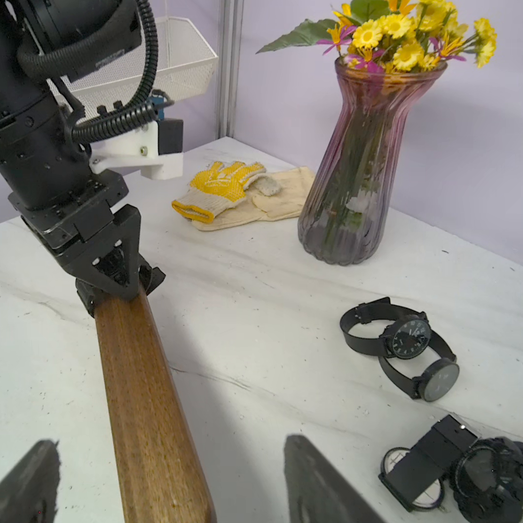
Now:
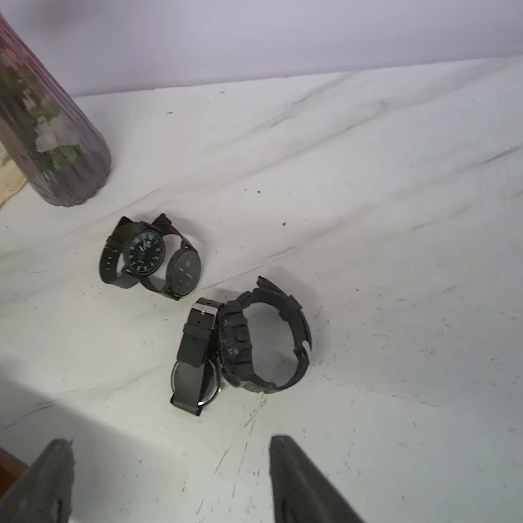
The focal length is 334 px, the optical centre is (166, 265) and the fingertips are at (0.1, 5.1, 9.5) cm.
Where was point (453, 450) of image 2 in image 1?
out of view
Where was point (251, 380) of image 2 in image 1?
out of view
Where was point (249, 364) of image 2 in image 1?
[517, 514]
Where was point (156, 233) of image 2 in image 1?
[426, 330]
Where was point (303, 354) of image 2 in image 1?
out of view
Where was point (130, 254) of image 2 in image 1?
[399, 329]
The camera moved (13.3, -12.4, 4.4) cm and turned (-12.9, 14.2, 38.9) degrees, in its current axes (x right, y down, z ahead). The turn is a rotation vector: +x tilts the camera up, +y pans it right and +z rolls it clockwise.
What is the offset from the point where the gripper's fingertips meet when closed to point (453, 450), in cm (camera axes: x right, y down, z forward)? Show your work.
In image 1: out of view, so can't triangulate
Estimated depth ≈ 21.0 cm
Right of the camera ≈ 18.1 cm
Down from the camera ≈ 10.9 cm
Offset = (right, down, depth) - fingertips = (18.1, 10.9, 21.0) - (0.1, 5.1, 9.5) = (18.0, 5.8, 11.5) cm
Between the fingers? no
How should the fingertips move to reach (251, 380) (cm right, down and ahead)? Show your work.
In image 1: out of view, so can't triangulate
Estimated depth ≈ 22.8 cm
Right of the camera ≈ 5.8 cm
Down from the camera ≈ 7.3 cm
Offset = (right, down, depth) - fingertips = (5.8, 7.3, 22.8) - (0.1, 5.1, 9.5) = (5.7, 2.2, 13.3) cm
Between the fingers? no
